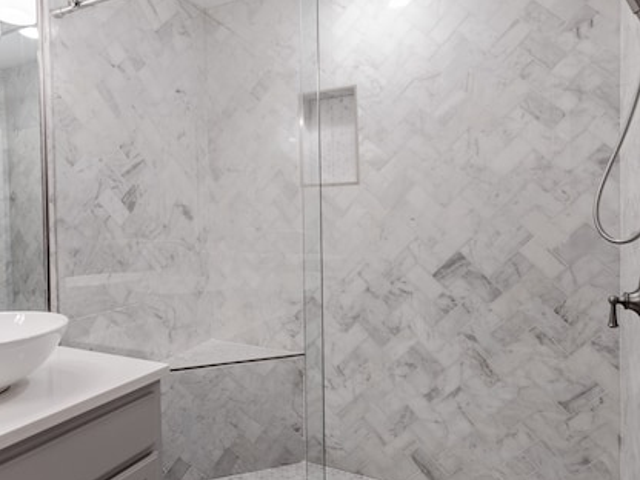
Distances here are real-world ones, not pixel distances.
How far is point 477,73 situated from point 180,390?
190 centimetres

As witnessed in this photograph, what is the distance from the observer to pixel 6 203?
1.51 metres

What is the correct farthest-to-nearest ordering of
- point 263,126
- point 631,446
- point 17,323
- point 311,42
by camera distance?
point 263,126 → point 311,42 → point 631,446 → point 17,323

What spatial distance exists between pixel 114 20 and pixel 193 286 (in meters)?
1.35

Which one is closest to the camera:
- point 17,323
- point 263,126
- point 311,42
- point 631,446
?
point 17,323

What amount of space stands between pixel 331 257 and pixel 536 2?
1.40 m

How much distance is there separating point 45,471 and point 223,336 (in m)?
1.38

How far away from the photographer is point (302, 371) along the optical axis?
2.00 meters

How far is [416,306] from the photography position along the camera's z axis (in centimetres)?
209

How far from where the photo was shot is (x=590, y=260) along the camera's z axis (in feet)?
5.88

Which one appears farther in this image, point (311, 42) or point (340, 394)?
point (340, 394)

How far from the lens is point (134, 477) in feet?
3.78

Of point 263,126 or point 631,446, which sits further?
point 263,126

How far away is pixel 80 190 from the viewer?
178 cm

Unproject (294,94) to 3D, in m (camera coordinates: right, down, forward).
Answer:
(-0.13, -0.72, 2.11)

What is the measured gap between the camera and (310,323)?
6.07 ft

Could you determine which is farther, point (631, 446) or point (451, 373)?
point (451, 373)

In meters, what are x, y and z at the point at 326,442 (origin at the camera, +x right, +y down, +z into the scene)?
(0.03, 1.01, 2.24)

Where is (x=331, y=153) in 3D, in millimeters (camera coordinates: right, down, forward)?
(52, -443, 2201)

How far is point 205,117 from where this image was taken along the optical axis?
2.30 meters

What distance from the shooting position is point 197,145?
7.56ft

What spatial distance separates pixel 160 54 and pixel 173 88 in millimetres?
171

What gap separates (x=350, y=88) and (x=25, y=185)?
1.48m
